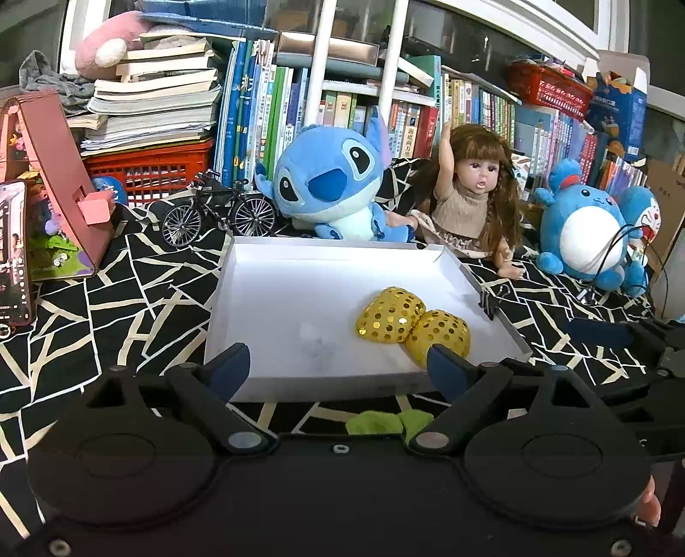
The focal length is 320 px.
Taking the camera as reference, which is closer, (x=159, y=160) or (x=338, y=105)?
(x=159, y=160)

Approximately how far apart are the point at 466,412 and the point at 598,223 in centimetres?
60.6

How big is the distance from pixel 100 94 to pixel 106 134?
0.065 meters

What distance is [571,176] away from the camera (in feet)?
1.619

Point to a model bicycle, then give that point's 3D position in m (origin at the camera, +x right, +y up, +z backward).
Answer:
[218,212], at (-0.181, 0.087, -0.450)

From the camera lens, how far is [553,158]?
1.912 feet

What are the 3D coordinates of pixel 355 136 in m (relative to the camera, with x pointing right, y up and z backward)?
(0.019, 0.173, -0.389)

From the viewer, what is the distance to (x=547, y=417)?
0.056 m

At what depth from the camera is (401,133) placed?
0.527 m

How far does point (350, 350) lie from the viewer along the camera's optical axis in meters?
0.298

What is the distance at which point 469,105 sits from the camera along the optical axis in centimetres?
54.2

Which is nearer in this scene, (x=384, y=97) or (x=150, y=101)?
(x=150, y=101)

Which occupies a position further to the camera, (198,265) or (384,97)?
(384,97)

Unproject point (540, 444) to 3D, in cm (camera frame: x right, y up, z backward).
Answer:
(4.0, -3.5, -4.8)

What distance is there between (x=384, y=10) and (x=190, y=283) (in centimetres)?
75.9

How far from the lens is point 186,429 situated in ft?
0.185

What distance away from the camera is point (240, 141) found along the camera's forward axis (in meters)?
0.438

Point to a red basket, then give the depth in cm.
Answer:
(148,172), 40.9 cm

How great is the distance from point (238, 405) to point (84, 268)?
0.955ft
